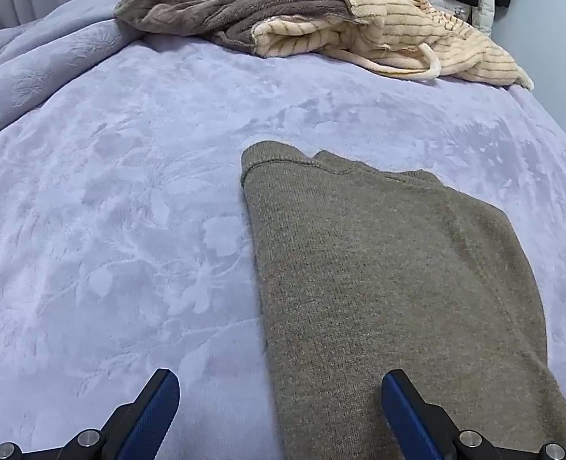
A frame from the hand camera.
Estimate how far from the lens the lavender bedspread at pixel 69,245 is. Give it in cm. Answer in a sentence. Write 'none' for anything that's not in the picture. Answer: I'd say 20.5 centimeters.
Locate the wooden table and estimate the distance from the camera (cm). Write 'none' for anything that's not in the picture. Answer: none
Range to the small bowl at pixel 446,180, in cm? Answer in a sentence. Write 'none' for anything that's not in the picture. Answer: none
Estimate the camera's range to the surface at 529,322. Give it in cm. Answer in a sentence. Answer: It's 16.9 centimeters away.
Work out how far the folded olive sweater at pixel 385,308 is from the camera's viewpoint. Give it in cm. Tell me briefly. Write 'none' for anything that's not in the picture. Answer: Approximately 15.2 centimeters.
